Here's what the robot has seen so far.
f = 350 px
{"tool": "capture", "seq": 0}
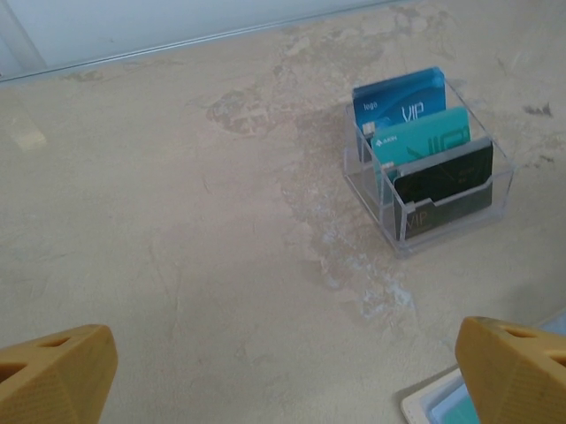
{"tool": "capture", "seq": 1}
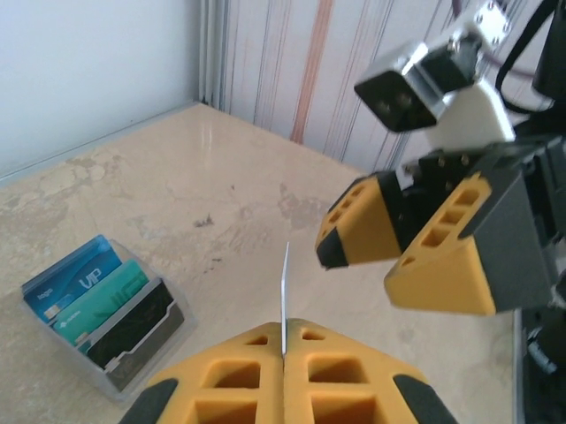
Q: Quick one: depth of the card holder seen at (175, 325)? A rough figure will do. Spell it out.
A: thirty-six centimetres
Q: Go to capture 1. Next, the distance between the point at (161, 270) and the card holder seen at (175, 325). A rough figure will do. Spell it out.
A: nine centimetres
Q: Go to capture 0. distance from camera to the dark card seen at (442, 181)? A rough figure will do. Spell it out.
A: twenty-six centimetres
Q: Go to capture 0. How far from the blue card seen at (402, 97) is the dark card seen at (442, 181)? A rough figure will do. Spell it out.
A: eight centimetres
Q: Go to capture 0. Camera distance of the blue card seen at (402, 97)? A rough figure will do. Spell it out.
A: twenty-eight centimetres
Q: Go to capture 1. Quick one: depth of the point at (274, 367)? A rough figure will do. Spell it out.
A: seven centimetres
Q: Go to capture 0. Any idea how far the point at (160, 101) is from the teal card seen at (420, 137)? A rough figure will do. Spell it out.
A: twenty-nine centimetres
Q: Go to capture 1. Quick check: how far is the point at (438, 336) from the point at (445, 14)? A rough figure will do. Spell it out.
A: fifty centimetres
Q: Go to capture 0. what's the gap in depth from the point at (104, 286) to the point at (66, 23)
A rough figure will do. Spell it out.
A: twenty-one centimetres
